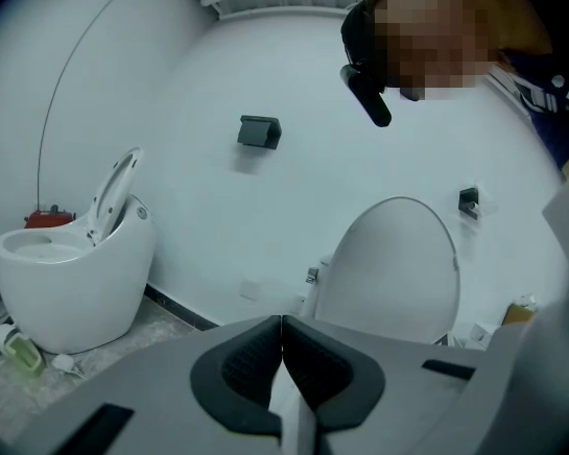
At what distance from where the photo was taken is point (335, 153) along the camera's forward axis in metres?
0.690

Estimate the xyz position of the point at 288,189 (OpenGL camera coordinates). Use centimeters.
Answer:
(1.9, 17.4, -71.1)

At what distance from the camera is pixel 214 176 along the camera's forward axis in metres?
0.778

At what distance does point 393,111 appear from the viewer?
66.1 centimetres

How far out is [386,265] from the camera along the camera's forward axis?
0.330 metres

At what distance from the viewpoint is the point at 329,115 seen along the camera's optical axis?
0.707 m

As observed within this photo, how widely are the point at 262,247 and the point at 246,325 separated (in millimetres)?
625

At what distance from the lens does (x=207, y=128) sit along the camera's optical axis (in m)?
0.809

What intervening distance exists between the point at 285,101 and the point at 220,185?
22.68 inches

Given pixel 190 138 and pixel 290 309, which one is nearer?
pixel 290 309

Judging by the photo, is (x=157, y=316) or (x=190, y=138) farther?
(x=190, y=138)

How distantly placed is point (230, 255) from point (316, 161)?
60.5cm

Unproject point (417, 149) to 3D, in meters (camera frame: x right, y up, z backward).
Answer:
(0.674, 0.409, -0.634)

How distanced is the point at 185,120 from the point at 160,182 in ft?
1.457

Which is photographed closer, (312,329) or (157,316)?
(312,329)

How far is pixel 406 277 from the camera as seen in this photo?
0.318 meters

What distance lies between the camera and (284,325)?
0.095 meters

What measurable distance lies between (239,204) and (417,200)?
0.693 meters

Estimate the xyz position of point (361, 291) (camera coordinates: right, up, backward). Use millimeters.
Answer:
(177, -145, -322)

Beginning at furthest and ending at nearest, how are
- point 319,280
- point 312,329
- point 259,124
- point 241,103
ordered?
point 241,103 > point 259,124 > point 319,280 > point 312,329

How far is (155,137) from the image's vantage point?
0.884 m

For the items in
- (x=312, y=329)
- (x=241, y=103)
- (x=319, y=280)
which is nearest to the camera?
(x=312, y=329)

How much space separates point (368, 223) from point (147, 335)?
1060 millimetres
